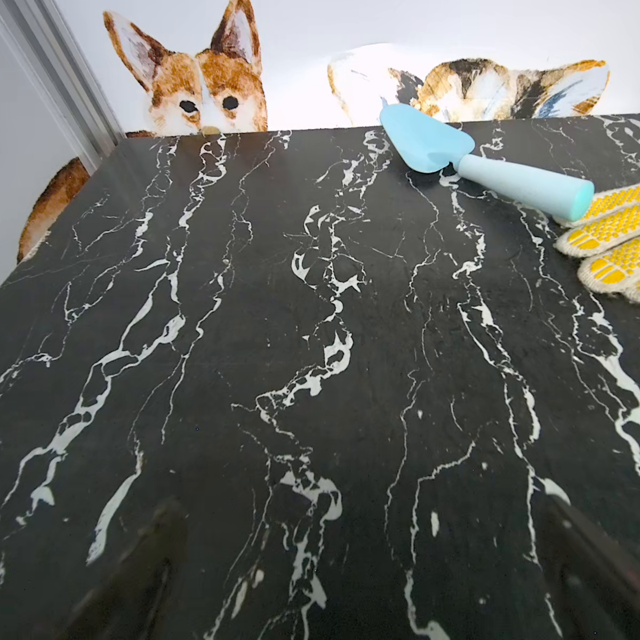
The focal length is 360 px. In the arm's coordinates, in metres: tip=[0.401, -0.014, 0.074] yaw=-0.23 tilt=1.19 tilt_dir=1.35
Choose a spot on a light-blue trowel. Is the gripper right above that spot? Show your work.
Light-blue trowel: at (431, 145)
Where the gripper would land: (370, 561)
Offset right in the picture ~ 0.057 m
Offset up in the picture ~ 0.281 m
Picture right, in the arm's axes = (cos(yaw), sin(yaw)) = (cos(-0.23), sin(-0.23)) = (0.974, -0.228)
Picture up, in the arm's axes = (-sin(yaw), cos(yaw)) = (0.228, 0.974)
Move = offset right * picture right + offset up * picture up = 0.057 * (0.974, -0.228) + 0.281 * (0.228, 0.974) = (0.120, 0.261) m
New position = tip + move = (0.401, -0.014) + (0.120, 0.261) = (0.521, 0.247) m
Length of the move = sqrt(0.120**2 + 0.261**2) = 0.287 m
Lined up (within 0.02 m)? 0.287 >= 0.02, so no
